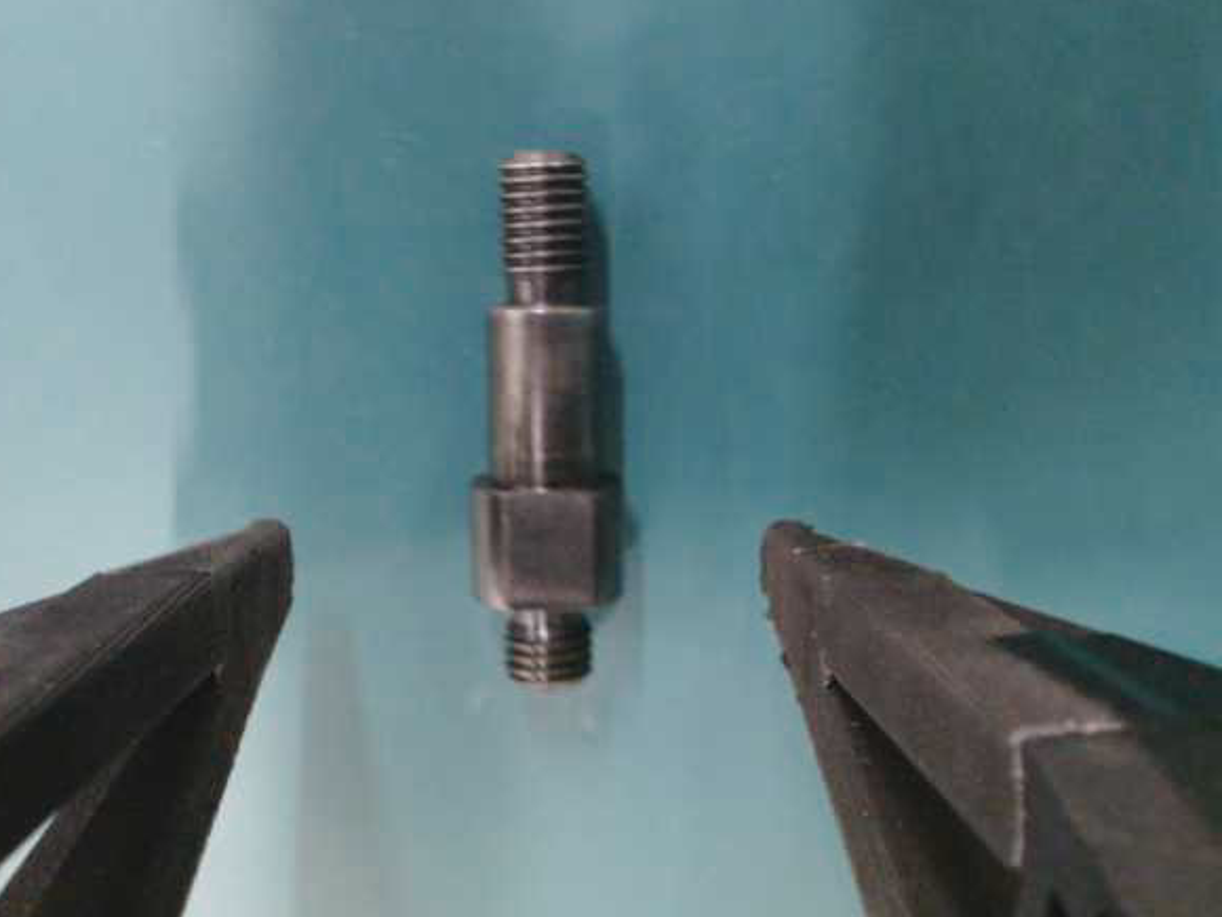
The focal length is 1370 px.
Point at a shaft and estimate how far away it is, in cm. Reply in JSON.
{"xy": [542, 412], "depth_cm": 14.4}
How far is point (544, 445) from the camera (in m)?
0.145
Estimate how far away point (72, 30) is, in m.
0.143
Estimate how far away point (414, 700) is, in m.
0.165
